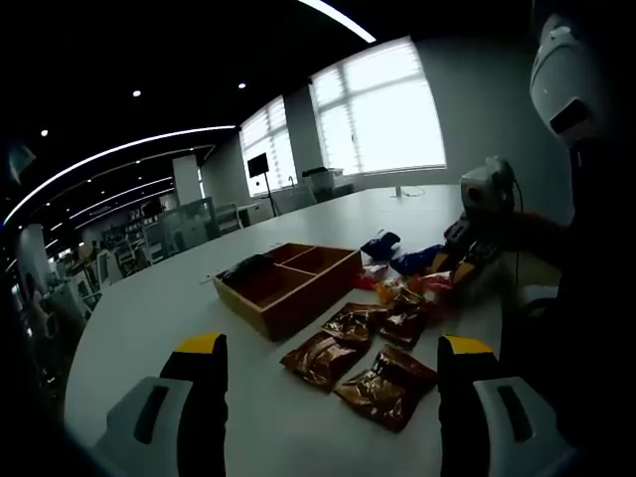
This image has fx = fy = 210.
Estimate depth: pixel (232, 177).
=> 4604 millimetres
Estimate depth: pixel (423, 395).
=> 126 millimetres
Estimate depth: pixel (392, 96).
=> 1999 millimetres
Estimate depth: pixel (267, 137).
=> 3516 millimetres
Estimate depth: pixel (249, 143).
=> 3911 millimetres
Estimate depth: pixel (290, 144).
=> 3171 millimetres
